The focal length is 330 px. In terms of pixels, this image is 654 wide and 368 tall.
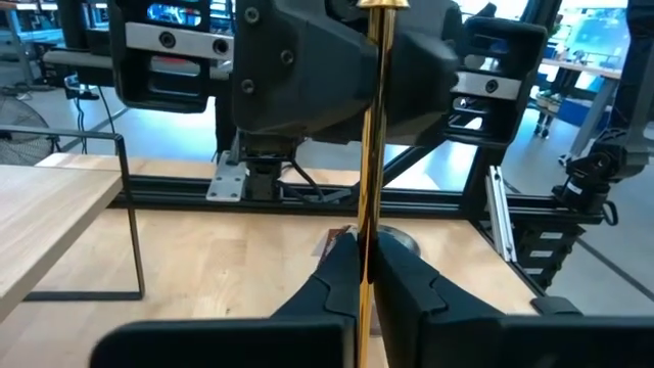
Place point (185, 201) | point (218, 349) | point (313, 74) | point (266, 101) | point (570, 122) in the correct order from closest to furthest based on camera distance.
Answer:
point (218, 349), point (313, 74), point (266, 101), point (185, 201), point (570, 122)

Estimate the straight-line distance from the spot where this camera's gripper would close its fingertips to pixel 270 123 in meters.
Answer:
0.05

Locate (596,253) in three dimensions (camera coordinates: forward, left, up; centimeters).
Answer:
(211.6, -172.3, -42.5)

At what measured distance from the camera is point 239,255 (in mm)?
423

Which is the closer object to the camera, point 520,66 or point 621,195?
point 520,66

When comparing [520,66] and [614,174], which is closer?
[520,66]

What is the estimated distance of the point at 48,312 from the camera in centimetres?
31.5

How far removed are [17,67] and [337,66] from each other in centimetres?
453.1

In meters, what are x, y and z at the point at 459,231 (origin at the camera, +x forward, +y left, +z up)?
(0.546, -0.214, -0.073)

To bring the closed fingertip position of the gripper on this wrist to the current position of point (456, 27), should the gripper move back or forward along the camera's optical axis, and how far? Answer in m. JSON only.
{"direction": "forward", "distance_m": 0.020}

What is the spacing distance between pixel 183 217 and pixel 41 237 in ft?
0.93

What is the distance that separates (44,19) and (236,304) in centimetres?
468.3

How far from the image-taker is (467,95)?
0.16 meters

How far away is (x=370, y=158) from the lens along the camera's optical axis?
9.4cm

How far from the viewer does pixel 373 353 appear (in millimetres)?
324

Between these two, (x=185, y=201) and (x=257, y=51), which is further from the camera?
(x=185, y=201)

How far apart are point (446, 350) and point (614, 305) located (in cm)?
228.2

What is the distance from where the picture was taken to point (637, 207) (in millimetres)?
2803

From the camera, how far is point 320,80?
9.5cm

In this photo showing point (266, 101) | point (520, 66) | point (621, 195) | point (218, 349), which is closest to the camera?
point (218, 349)

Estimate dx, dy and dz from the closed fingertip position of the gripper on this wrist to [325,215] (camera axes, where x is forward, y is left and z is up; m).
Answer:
(0.424, 0.017, -0.026)

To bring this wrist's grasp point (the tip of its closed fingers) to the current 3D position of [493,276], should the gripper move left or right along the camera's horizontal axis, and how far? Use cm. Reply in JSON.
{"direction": "right", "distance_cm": 21.5}

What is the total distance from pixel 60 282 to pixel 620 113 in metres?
0.82

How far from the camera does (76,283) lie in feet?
1.14

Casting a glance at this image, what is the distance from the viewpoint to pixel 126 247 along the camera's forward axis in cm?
40.7

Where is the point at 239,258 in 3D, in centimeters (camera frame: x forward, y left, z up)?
(41.9, 11.4, -9.0)

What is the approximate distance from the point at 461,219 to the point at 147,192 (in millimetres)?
517
